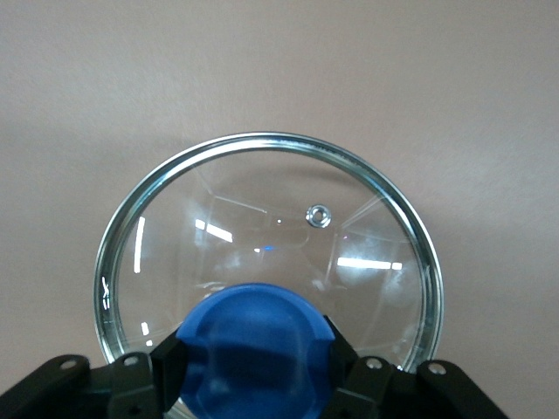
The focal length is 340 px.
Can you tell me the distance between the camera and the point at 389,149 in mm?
251

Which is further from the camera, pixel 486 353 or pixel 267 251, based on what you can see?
pixel 486 353

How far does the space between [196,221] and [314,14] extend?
16.9 centimetres

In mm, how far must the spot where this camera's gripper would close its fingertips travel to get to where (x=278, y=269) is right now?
86

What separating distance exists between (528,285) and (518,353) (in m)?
0.057

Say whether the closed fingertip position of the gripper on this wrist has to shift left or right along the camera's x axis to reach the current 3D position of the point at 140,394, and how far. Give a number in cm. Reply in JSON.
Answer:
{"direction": "left", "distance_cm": 2.8}

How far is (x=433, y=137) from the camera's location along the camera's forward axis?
0.251 m

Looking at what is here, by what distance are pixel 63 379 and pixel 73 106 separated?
0.681 ft

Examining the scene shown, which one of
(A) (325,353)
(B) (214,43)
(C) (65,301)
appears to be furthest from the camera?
(C) (65,301)

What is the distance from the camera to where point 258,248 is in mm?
245

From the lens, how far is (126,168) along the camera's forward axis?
24.8cm

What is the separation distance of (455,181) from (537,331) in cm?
14.4

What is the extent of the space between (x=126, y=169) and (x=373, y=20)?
208mm

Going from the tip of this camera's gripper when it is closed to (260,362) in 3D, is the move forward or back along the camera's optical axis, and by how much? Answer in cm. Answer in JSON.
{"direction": "back", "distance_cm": 4.0}

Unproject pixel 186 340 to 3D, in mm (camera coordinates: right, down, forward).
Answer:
(-37, 49, 129)

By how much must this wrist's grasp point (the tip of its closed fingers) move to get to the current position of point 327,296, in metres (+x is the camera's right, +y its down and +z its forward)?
(0.043, -0.001, 0.084)

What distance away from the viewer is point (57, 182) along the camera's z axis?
248 millimetres

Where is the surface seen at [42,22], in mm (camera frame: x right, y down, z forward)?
(-166, -132, 233)

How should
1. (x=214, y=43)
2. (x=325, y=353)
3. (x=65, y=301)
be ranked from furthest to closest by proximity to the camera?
1. (x=65, y=301)
2. (x=214, y=43)
3. (x=325, y=353)

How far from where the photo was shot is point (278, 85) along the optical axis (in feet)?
0.798

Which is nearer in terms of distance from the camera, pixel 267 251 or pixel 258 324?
pixel 258 324

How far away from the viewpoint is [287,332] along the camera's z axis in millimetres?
125

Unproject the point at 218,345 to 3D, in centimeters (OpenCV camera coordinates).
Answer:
(-2.3, 4.9, 12.4)

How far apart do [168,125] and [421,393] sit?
0.224 m

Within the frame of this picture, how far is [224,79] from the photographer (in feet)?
0.793

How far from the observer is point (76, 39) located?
23.5 cm

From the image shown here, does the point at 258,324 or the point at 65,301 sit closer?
the point at 258,324
